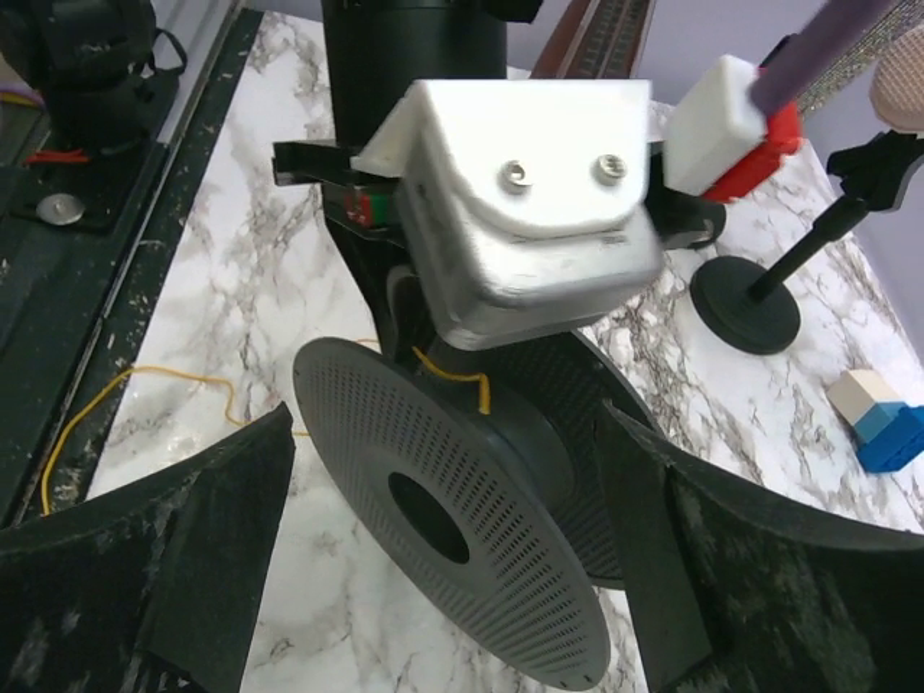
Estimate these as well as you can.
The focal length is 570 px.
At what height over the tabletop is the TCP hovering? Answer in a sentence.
I'd estimate 9.2in.
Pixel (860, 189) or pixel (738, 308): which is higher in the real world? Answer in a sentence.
Pixel (860, 189) is higher.
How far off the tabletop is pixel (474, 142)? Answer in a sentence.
It's 12.1in up.
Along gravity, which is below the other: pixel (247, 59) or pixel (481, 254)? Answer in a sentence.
It's pixel (247, 59).
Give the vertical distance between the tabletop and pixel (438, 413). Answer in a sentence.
Its height is 7.5in.
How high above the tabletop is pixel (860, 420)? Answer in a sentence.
Its height is 0.8in.
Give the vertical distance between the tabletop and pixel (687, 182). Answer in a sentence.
Its height is 12.1in.
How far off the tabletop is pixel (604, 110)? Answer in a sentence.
Its height is 12.1in.
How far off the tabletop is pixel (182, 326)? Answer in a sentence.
Its height is 0.0in.
